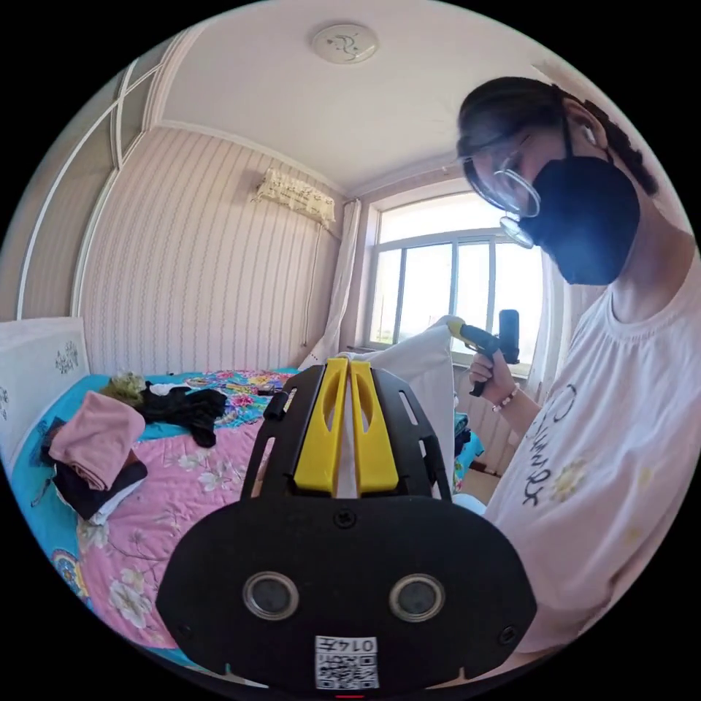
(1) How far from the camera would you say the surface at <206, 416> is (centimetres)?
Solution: The surface at <206, 416> sits about 78.8 cm away.
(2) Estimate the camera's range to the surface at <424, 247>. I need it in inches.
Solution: It's about 72.8 in away.
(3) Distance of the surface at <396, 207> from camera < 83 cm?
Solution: No.
